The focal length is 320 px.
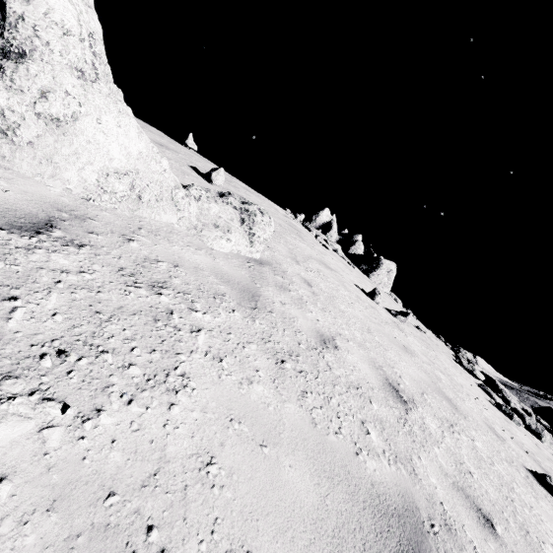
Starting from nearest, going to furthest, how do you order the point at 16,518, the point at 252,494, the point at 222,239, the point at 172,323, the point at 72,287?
the point at 16,518 < the point at 252,494 < the point at 72,287 < the point at 172,323 < the point at 222,239

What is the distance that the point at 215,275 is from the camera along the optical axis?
12.2ft

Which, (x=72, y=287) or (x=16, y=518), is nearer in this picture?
(x=16, y=518)

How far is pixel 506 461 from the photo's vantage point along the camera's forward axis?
14.7 ft

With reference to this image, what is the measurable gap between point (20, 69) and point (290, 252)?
20.4 feet

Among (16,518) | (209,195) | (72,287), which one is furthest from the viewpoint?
(209,195)

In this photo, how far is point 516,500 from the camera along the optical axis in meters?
3.40

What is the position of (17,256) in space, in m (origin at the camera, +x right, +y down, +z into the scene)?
(-1.59, -0.13, 1.93)

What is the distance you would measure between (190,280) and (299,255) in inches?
230

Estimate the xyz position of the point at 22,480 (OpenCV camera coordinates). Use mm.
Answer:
(-802, 641, 1028)

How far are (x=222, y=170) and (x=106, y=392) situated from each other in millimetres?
8971

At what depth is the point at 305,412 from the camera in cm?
235

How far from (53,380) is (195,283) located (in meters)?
1.82

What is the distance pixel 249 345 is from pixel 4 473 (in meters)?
1.81

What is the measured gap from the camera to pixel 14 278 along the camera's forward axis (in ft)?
5.78

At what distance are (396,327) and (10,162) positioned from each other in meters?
9.00

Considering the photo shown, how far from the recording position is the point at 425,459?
288 cm

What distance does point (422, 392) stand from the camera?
15.7ft

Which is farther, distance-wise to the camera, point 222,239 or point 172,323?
point 222,239

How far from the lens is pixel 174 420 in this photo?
157 centimetres

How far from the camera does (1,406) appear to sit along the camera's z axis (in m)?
1.17

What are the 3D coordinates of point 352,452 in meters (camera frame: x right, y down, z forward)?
(0.53, 1.23, 2.27)

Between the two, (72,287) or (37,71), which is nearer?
(72,287)
